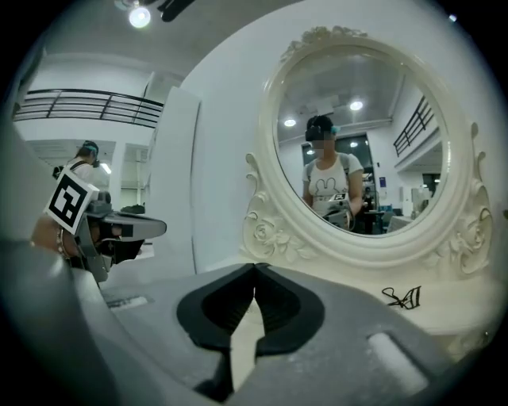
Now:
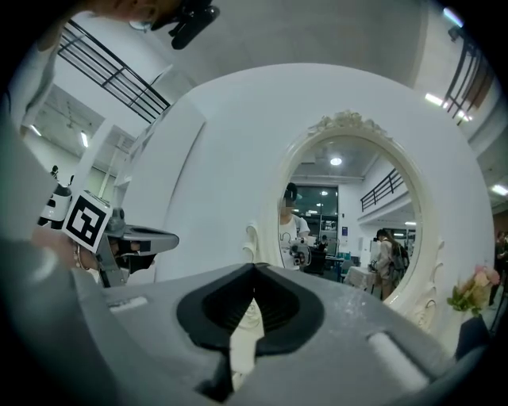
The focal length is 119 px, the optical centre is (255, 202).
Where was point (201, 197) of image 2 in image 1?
[212, 160]
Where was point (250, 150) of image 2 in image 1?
[240, 102]
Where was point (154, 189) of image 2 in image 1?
[175, 170]
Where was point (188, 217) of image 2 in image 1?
[207, 181]
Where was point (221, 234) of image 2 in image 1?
[233, 180]
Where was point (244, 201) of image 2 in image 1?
[244, 144]
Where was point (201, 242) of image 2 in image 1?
[220, 195]
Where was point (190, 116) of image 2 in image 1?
[185, 102]
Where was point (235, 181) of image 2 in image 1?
[234, 132]
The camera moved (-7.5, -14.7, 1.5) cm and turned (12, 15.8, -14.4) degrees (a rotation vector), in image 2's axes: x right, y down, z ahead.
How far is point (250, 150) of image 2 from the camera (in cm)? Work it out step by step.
In image 1: (240, 102)
Lens distortion: too large to triangulate
Depth ≈ 50.4 cm
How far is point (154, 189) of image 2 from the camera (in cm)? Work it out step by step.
In image 1: (175, 170)
Lens distortion: too large to triangulate
Depth ≈ 52.1 cm
